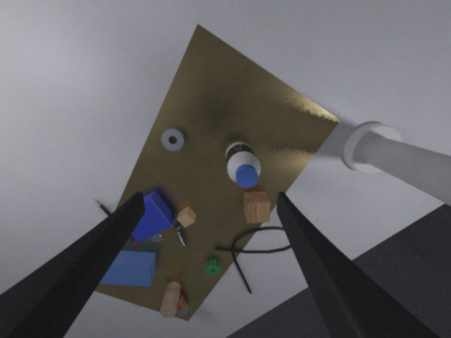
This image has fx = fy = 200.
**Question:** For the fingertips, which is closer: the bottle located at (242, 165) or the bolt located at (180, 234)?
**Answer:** The bottle.

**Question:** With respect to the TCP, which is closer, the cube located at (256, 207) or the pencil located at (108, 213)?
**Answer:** The cube.

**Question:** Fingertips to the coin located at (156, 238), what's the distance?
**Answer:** About 32.4 cm.

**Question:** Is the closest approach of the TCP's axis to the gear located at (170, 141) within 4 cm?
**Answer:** Nope.

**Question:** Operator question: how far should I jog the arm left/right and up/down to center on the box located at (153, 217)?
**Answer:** Left 12.1 cm, down 14.1 cm.

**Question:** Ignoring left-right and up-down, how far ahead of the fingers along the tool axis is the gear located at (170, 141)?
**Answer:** About 20.0 cm.

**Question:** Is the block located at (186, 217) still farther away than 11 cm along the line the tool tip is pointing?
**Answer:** Yep.

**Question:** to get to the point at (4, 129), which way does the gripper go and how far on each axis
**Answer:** Left 35.5 cm, up 1.5 cm, forward 20.4 cm.

